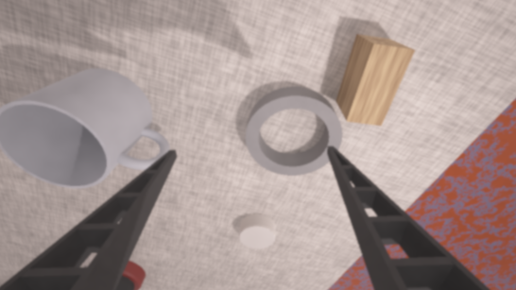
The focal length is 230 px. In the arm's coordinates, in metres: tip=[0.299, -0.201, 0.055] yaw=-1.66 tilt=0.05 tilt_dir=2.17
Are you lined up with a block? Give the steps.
Block: pixel (372, 78)
Spot straight below the gripper: (260, 86)
Offset right in the picture ≈ 0.097 m
Offset up in the picture ≈ 0.023 m
Picture right, in the arm's axes = (cos(yaw), sin(yaw)) = (cos(-1.66), sin(-1.66)) = (-0.089, -0.996)
Picture up, in the arm's axes = (-sin(yaw), cos(yaw)) = (0.996, -0.089)
Move = offset right × picture right + offset up × picture up = 0.097 × (-0.089, -0.996) + 0.023 × (0.996, -0.089) = (0.014, -0.099) m
New position = tip + move = (0.299, -0.201) + (0.014, -0.099) = (0.313, -0.300) m
Length of the move = √(0.014² + (-0.099)²) = 0.100 m
Lined up (within 0.02 m)? 0.100 ≥ 0.02, so no
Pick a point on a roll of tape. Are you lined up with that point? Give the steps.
Roll of tape: pixel (300, 159)
Spot straight below the gripper: (260, 86)
Offset right in the picture ≈ 0.045 m
Offset up in the picture ≈ -0.089 m
Picture right, in the arm's axes = (cos(yaw), sin(yaw)) = (cos(-1.66), sin(-1.66)) = (-0.089, -0.996)
Picture up, in the arm's axes = (-sin(yaw), cos(yaw)) = (0.996, -0.089)
Move = offset right × picture right + offset up × picture up = 0.045 × (-0.089, -0.996) + (-0.089) × (0.996, -0.089) = (-0.093, -0.037) m
New position = tip + move = (0.299, -0.201) + (-0.093, -0.037) = (0.206, -0.238) m
Length of the move = √((-0.093)² + (-0.037)²) = 0.100 m
Lined up (within 0.02 m)? 0.100 ≥ 0.02, so no
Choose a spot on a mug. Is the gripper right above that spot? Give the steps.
Mug: pixel (66, 140)
Spot straight below the gripper: (260, 86)
Offset right in the picture ≈ -0.206 m
Offset up in the picture ≈ -0.047 m
Picture right, in the arm's axes = (cos(yaw), sin(yaw)) = (cos(-1.66), sin(-1.66)) = (-0.089, -0.996)
Picture up, in the arm's axes = (-sin(yaw), cos(yaw)) = (0.996, -0.089)
Move = offset right × picture right + offset up × picture up = -0.206 × (-0.089, -0.996) + (-0.047) × (0.996, -0.089) = (-0.028, 0.209) m
New position = tip + move = (0.299, -0.201) + (-0.028, 0.209) = (0.271, 0.008) m
Length of the move = √((-0.028)² + 0.209²) = 0.211 m
Lined up (within 0.02 m)? 0.211 ≥ 0.02, so no
